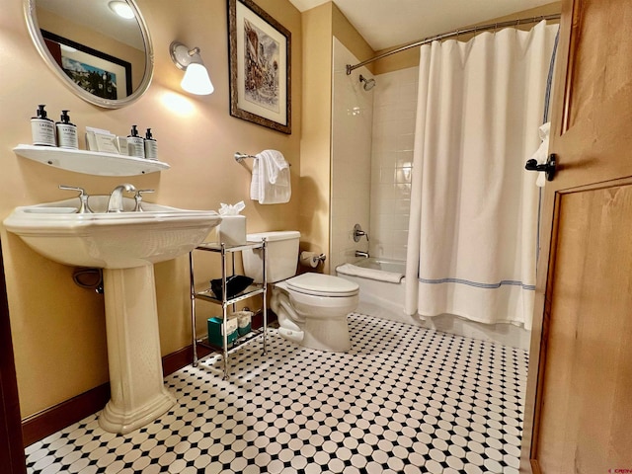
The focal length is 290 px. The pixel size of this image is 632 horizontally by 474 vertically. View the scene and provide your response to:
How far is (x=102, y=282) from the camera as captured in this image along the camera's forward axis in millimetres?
1134

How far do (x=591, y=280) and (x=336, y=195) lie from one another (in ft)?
5.96

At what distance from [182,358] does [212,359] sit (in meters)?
0.16

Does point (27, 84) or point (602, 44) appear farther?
point (27, 84)

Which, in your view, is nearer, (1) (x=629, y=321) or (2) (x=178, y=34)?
(1) (x=629, y=321)

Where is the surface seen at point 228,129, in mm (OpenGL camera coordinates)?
(-508, 623, -1671)

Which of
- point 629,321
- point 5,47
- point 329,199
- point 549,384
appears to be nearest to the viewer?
point 629,321

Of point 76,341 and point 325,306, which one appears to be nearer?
point 76,341

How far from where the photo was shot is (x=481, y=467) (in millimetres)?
940

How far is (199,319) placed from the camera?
1588 millimetres

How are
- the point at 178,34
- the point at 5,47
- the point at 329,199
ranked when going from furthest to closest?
the point at 329,199 → the point at 178,34 → the point at 5,47

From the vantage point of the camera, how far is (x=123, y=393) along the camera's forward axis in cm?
109

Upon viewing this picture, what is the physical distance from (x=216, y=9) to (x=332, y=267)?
1.74 meters

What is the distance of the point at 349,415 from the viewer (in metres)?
1.17

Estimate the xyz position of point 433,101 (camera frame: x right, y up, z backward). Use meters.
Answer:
(0.74, 0.86, -1.82)

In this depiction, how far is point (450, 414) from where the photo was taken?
1178 millimetres

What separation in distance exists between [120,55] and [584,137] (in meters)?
1.57

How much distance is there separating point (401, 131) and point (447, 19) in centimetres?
85

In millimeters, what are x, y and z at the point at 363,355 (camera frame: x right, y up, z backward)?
(274, -681, -1646)

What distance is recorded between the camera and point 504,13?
6.90 feet

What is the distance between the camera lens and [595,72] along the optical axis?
1.64 ft

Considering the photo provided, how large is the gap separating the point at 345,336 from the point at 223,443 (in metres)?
0.83

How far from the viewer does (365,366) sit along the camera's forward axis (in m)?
1.53
